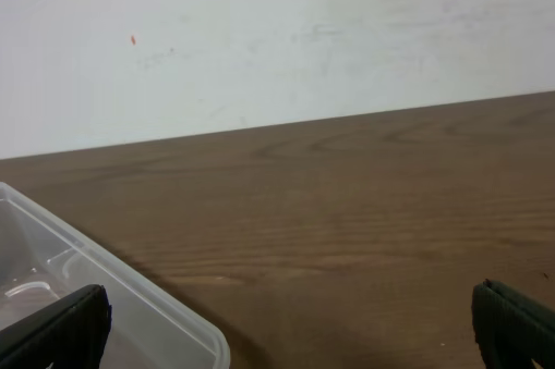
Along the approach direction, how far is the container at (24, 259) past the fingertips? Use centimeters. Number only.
21.2

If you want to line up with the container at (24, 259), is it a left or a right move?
left

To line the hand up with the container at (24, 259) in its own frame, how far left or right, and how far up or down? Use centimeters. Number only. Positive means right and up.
(-28.6, -16.6)

